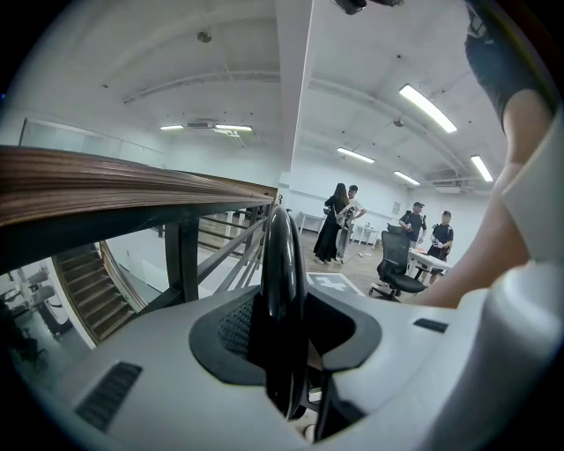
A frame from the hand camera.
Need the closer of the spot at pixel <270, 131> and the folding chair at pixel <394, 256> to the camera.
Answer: folding chair at pixel <394, 256>
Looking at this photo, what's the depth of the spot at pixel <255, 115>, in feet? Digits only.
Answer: 11.0
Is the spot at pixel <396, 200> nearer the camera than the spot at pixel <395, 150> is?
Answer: nope
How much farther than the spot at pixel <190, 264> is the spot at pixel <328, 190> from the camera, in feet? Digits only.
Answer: 15.8
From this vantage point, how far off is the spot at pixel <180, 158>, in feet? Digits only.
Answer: 15.8
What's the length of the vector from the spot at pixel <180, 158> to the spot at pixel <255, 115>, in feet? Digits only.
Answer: 13.4
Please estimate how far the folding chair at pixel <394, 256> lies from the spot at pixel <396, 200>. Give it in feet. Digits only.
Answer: 17.0
